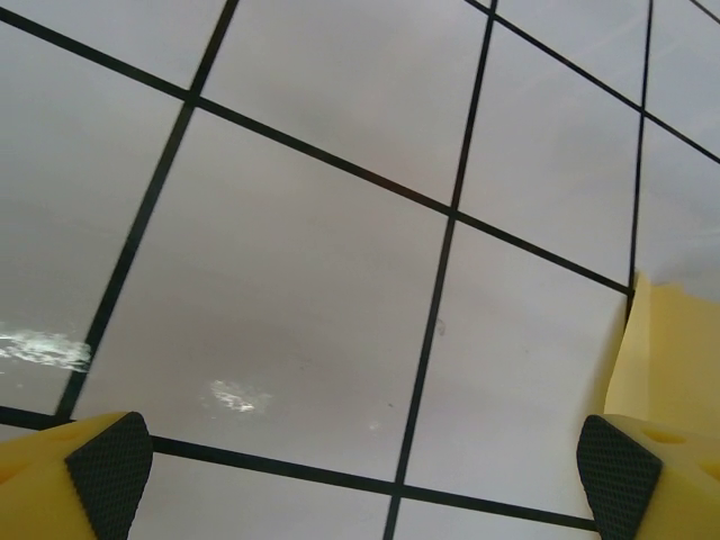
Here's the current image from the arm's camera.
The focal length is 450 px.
### Give me the range from the camera to the point at 83,68. Measure in cm. Reply in plain English.
Estimated at 12.8 cm.

### Find the real distance, not the image one, between the point at 671,201 and the point at 618,219. Measure in cm. Reply in plain English.
I get 4.5 cm.

### Is the separation between the point at 213,264 and the camera under 25 cm? Return a boolean.
True

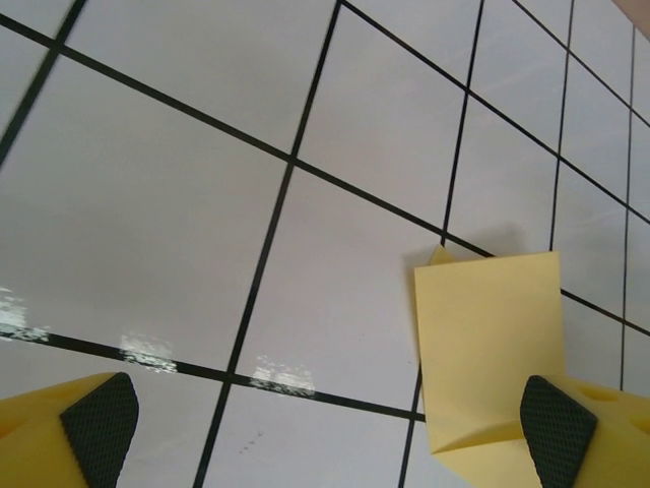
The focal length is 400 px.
### Give me the range from the camera to the point at 35,233. Measure in cm. Reply in plain English.
Estimated at 13.6 cm.

### Find the real distance, not the image one, between the point at 264,78 and the point at 260,472. Measure in cm. Reply in plain English.
I get 17.2 cm.

### Is the separation between the point at 66,402 and the camera under 3 cm? Return a boolean.
False

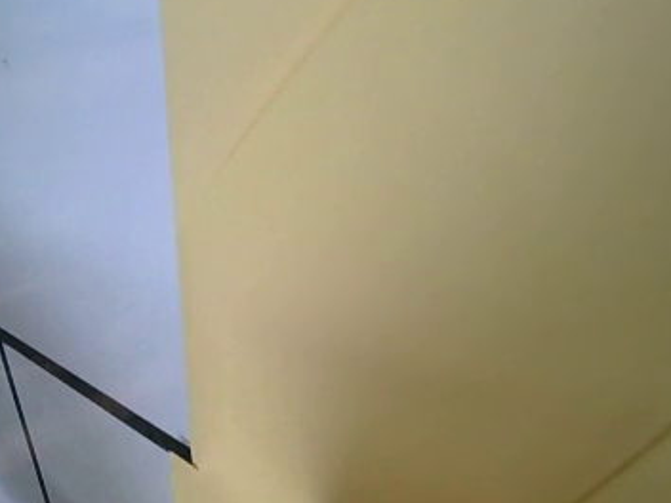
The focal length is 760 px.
### Give me the range from the camera to the point at 58,111. Measure in cm. Reply in plain English.
Estimated at 10.9 cm.

### Find the real distance, not the image one, between the point at 321,383 and the point at 98,197. Measure in cm. Reply in plain English.
I get 4.7 cm.

### Is the separation between the point at 223,429 and the camera under 17 cm? Return a boolean.
True

